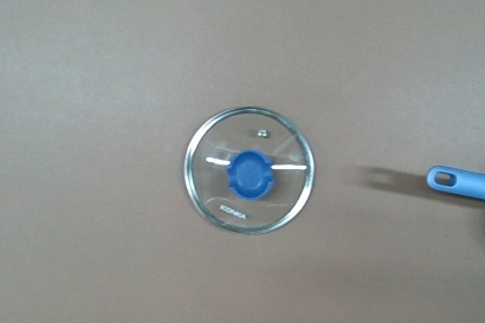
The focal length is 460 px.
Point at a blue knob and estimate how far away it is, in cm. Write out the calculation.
Location: (250, 169)
Edges: (247, 150), (253, 199)
Size in the image = √((253 - 247)² + (199 - 150)²) = 49 px
Real size ≈ 6.1 cm
Depth = focal length × real size / size in the image = 460 × 6.1 / 49 = 57.3 cm
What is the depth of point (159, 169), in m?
0.615
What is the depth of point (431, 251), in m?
0.659
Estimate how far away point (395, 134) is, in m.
0.630
